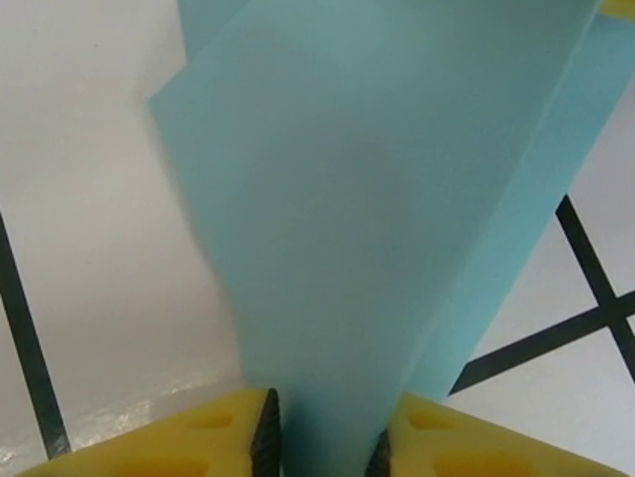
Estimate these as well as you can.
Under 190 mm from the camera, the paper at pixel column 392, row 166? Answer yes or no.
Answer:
Yes.
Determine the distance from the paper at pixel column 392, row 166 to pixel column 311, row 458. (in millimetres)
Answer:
52
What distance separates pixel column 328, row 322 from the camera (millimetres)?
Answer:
105
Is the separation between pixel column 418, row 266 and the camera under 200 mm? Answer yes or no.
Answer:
Yes.
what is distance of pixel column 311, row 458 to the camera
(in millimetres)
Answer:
102
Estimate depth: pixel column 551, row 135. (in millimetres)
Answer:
115
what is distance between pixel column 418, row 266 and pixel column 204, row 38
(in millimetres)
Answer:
59
